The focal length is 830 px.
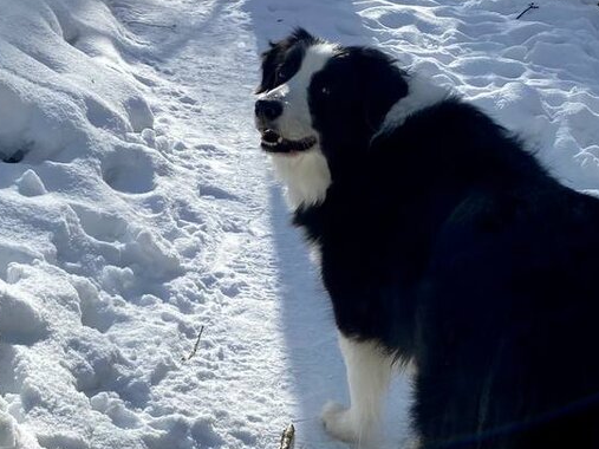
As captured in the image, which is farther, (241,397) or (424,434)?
(241,397)

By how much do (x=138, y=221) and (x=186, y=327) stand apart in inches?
30.1

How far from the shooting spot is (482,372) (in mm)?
1840

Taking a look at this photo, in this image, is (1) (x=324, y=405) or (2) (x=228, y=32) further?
(2) (x=228, y=32)

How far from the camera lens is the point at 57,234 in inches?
142

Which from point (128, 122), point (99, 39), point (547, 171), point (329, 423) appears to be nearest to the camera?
point (547, 171)

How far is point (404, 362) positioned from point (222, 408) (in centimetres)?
75

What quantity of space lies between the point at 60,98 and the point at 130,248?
3.74 feet

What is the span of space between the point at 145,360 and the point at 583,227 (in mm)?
1784

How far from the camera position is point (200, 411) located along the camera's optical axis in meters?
2.95

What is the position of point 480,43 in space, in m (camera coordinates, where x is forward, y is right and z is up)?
(6.66, 1.44, 1.41)

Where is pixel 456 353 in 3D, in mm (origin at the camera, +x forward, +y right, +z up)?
(1946, 379, -312)

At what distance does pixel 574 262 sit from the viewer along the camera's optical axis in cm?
191

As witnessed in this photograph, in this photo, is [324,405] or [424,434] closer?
[424,434]

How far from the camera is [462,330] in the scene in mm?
1942

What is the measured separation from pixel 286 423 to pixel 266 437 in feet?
0.38

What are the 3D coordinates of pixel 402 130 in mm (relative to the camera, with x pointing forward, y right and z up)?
(2711, 336, 296)

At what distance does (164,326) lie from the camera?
3.36 meters

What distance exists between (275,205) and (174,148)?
823mm

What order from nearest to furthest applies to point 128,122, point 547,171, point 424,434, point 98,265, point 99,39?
point 424,434
point 547,171
point 98,265
point 128,122
point 99,39

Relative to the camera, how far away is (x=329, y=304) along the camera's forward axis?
11.8 feet

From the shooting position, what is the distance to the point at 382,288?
2607 millimetres

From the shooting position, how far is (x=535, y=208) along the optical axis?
2.10m
